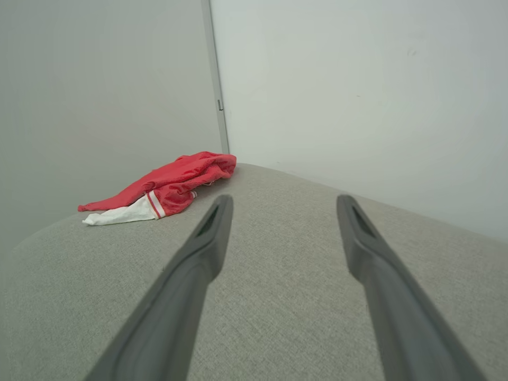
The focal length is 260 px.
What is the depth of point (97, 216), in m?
0.420
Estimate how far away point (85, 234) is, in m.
0.392
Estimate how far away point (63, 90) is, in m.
0.613
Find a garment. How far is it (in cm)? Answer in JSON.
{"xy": [159, 196], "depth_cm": 41.4}
